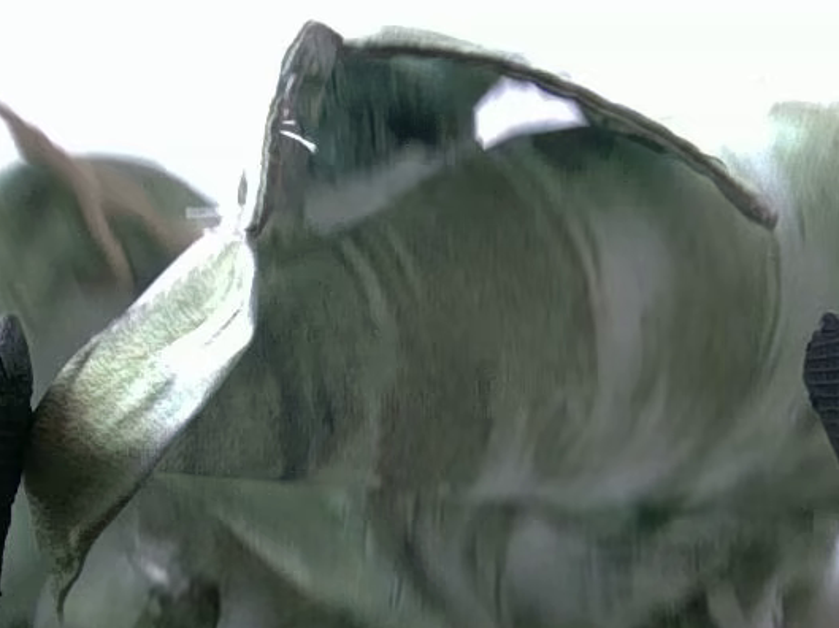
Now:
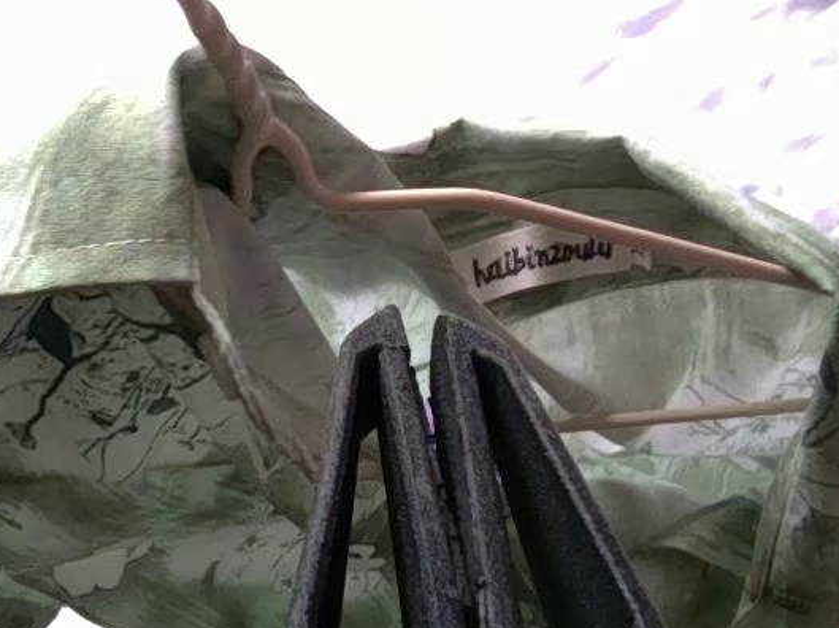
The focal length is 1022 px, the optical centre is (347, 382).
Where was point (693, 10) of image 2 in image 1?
out of view
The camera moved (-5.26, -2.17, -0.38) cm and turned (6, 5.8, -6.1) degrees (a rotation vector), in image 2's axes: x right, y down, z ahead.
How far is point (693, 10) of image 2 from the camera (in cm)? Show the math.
In image 1: out of view, so can't triangulate
Depth ≈ 62.8 cm
